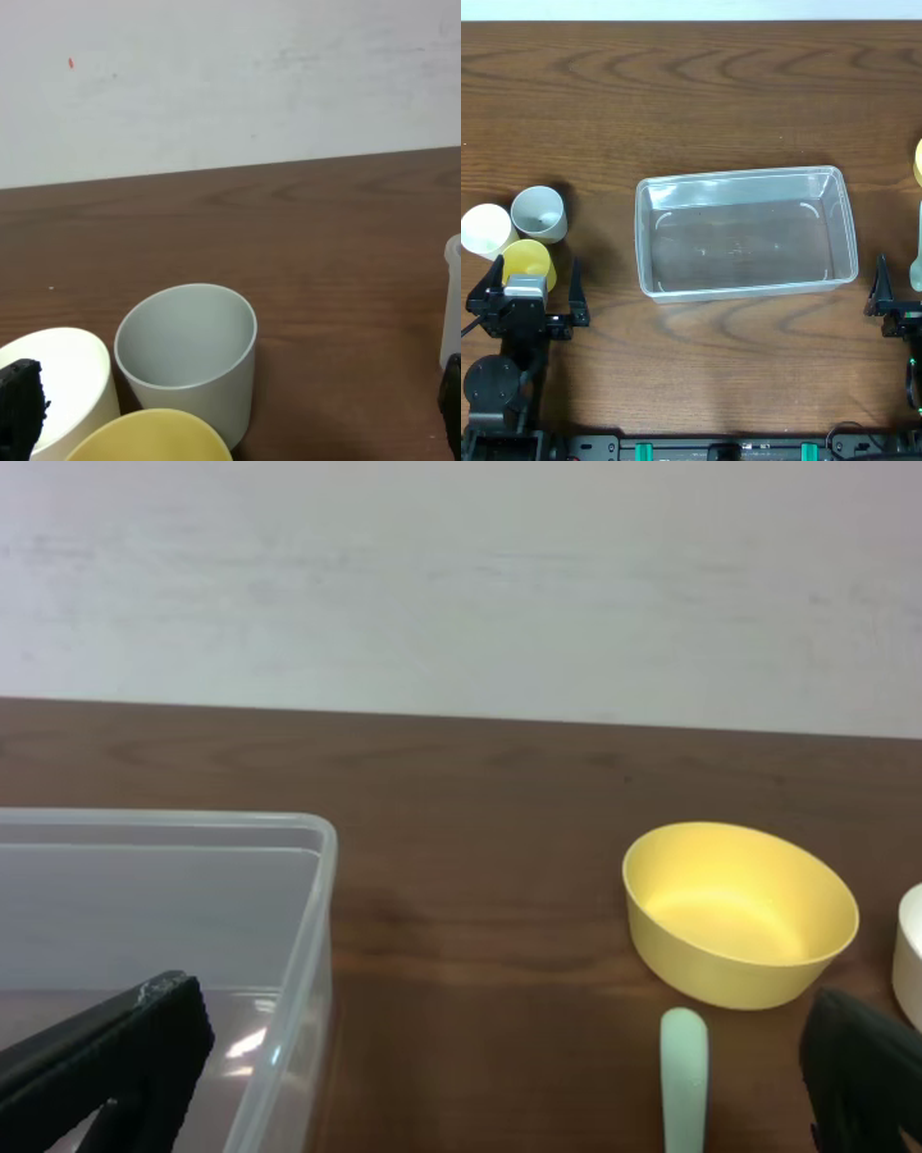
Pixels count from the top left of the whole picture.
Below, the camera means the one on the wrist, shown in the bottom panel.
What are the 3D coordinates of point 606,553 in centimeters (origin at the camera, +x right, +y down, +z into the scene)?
(12.2, -21.2, 51.5)

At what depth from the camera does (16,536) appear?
0.545 metres

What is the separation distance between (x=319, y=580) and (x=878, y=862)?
490 mm

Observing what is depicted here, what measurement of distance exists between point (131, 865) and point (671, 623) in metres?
0.461

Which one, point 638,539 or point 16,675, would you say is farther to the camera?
point 16,675

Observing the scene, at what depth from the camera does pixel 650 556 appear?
51.3cm

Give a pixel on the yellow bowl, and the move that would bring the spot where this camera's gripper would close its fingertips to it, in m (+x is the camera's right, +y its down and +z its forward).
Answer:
[739, 913], offset (0.165, 0.031, 0.275)

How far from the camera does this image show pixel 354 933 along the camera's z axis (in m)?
0.359

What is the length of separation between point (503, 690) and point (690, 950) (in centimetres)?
34.5

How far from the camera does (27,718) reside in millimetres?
600

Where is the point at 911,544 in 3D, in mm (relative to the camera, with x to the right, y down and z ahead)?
(376, -219, 494)

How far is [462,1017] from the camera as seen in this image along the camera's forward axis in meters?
0.308

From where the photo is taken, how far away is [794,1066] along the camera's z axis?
28.0 centimetres

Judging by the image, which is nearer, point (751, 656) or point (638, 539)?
point (638, 539)

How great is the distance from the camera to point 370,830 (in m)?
0.447

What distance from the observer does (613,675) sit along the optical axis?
56.9 cm

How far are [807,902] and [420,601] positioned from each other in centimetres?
38.5

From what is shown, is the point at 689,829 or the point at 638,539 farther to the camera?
the point at 638,539
